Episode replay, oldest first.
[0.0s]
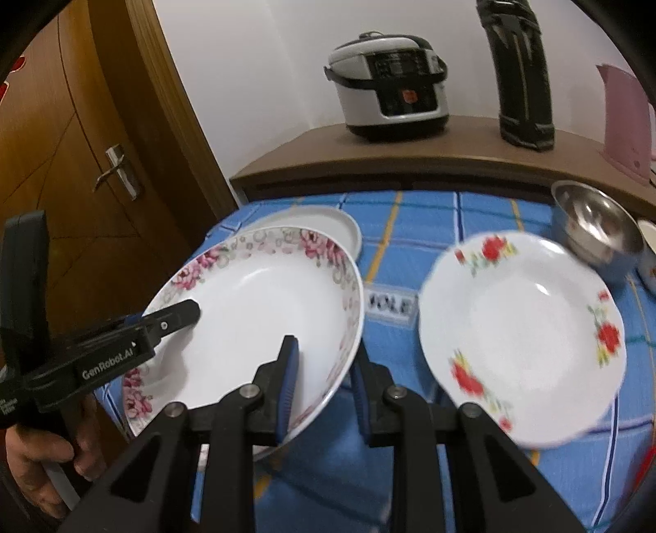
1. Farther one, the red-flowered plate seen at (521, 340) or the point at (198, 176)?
The point at (198, 176)
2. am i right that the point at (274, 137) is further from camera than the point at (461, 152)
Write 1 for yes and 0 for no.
1
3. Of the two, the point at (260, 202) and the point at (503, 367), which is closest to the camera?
The point at (503, 367)
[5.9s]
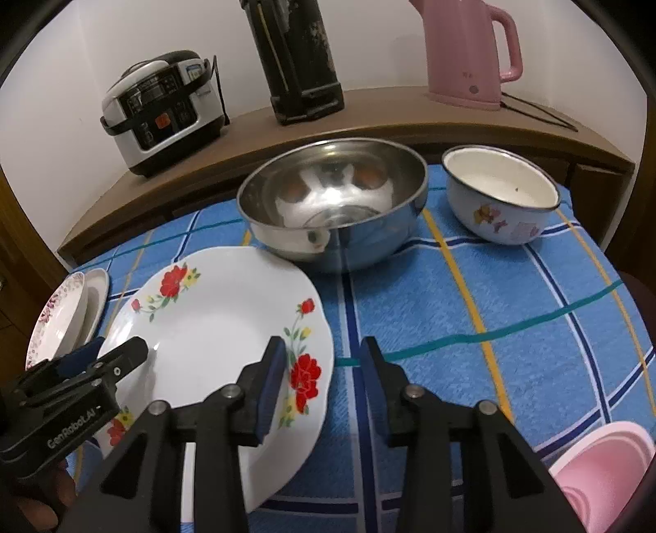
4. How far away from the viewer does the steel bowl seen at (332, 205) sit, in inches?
7.5 in
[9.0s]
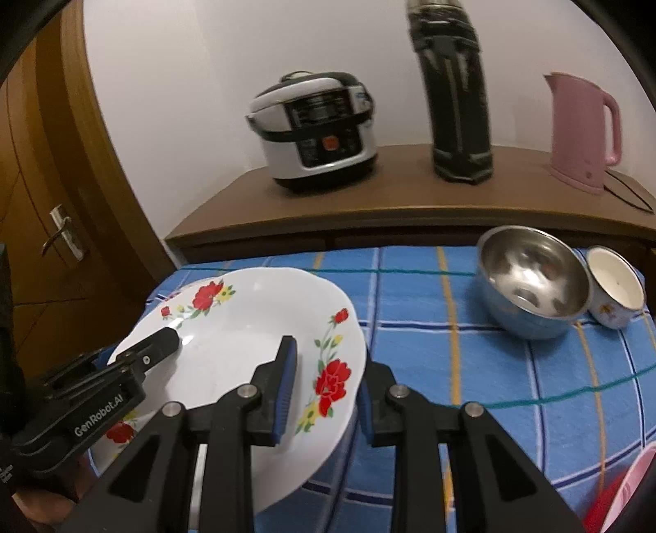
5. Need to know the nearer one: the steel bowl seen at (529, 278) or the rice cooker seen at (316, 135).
The steel bowl
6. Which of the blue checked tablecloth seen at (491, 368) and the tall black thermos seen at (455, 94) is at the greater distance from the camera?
The tall black thermos
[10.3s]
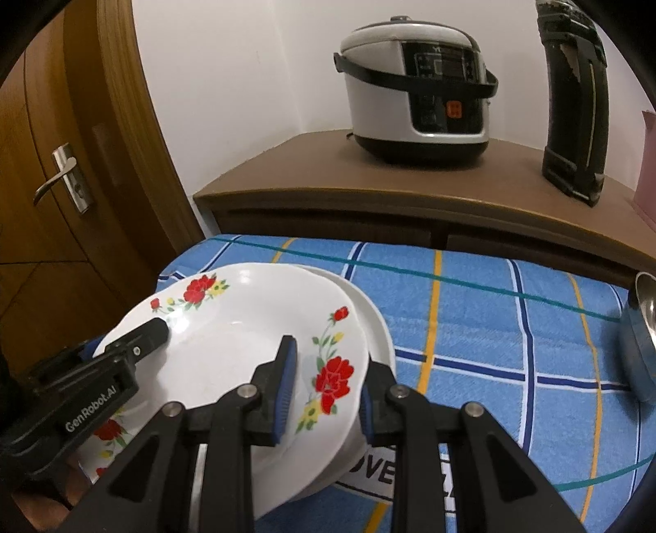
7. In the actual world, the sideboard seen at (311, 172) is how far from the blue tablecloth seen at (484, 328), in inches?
11.1 in
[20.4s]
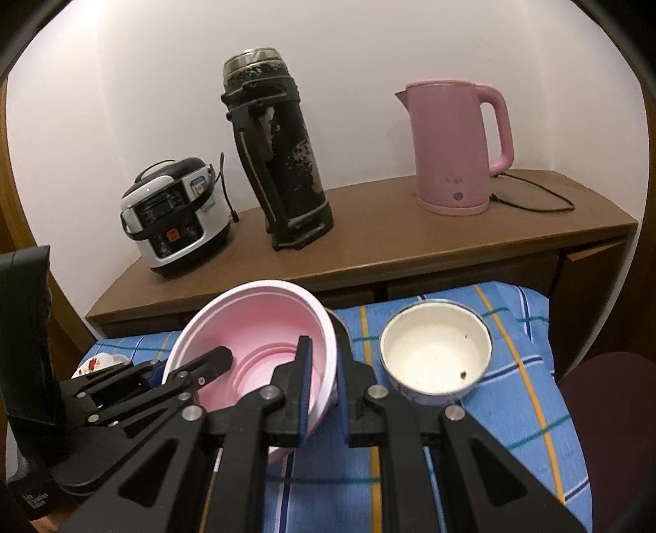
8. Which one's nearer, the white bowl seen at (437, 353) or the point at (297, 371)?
The point at (297, 371)
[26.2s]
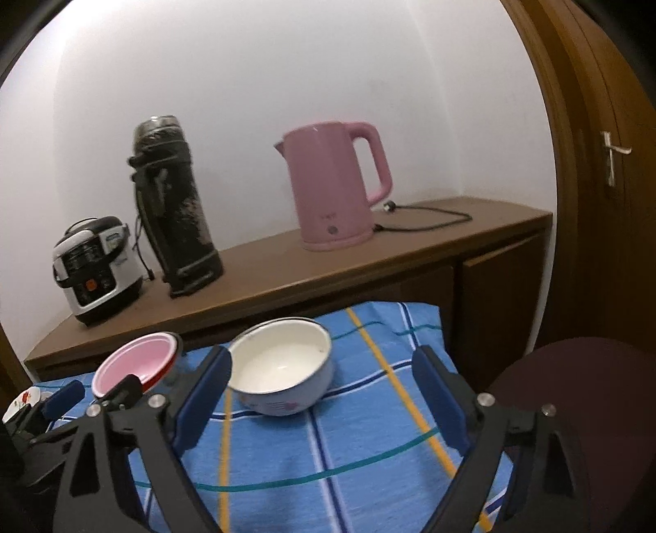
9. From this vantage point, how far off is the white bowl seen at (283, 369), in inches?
9.9 in
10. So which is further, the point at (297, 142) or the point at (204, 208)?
The point at (204, 208)
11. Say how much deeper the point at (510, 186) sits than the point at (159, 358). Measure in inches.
10.8 in
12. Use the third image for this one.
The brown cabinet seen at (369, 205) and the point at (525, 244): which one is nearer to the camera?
The point at (525, 244)
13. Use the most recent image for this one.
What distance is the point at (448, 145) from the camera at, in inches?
27.4 in
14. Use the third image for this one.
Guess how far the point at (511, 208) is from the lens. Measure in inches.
10.0 in
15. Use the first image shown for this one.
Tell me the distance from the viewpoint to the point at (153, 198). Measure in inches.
20.5 in
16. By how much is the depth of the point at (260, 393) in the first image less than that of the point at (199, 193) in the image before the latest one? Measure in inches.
13.1 in
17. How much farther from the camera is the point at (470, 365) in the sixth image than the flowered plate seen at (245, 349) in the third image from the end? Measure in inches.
12.5 in
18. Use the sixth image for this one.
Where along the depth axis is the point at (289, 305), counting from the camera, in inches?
14.0 in
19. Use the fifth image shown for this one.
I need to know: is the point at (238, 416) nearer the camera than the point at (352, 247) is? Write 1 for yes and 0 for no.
1
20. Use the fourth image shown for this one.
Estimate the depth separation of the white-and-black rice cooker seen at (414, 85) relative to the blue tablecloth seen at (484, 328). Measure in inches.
1.7 in
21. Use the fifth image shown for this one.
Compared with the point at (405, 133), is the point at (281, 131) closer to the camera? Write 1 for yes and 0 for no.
1
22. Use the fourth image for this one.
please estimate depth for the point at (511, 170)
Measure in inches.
10.3 in
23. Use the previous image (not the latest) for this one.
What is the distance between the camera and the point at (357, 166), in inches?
24.1 in
